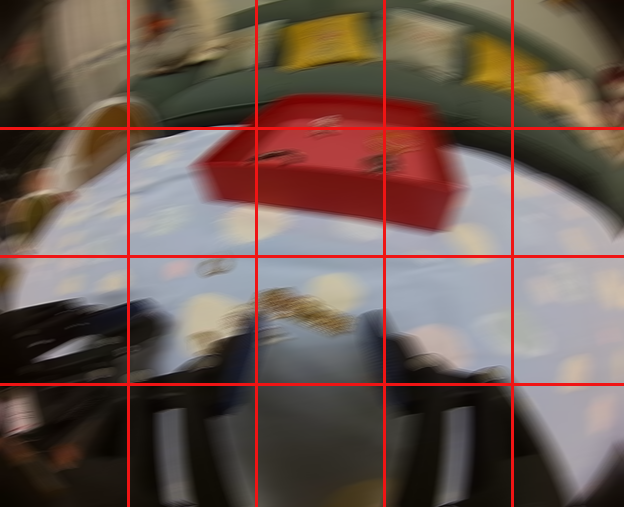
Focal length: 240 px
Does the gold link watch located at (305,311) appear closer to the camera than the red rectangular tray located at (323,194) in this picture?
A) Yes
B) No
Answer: A
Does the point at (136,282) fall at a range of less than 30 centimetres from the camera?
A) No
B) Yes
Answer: B
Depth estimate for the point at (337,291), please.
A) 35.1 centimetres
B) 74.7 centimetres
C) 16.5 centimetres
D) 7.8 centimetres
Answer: C
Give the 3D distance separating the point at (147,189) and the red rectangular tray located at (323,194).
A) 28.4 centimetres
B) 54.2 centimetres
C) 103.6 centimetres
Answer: A
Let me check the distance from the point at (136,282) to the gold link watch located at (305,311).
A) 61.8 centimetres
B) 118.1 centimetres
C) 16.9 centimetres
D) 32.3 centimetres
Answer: C
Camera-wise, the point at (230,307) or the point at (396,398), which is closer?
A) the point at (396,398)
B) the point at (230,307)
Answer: A
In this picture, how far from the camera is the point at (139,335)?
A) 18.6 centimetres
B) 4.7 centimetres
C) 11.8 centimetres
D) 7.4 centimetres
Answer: C
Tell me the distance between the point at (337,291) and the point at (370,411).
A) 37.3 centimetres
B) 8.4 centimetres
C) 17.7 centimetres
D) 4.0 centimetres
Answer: B
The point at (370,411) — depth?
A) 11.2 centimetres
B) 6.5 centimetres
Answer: A
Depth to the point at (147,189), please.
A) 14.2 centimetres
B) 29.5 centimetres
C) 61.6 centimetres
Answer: B
